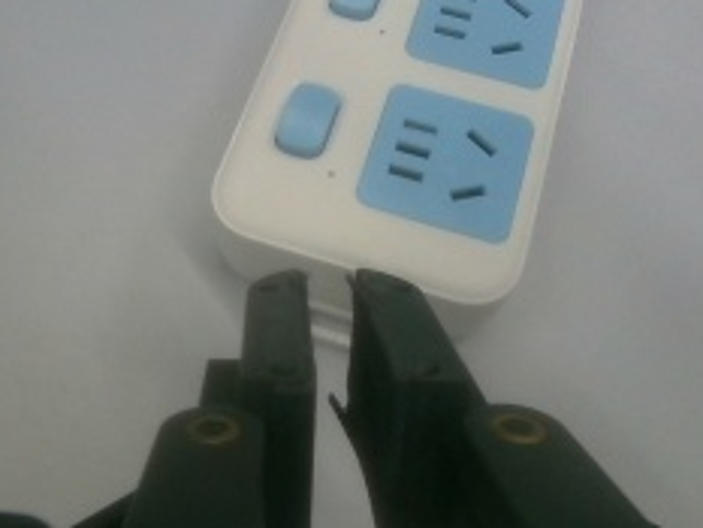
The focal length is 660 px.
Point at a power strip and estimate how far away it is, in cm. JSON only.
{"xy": [384, 167], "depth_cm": 14.9}
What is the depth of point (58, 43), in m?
0.201
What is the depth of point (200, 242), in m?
0.176
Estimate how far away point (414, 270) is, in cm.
14.0
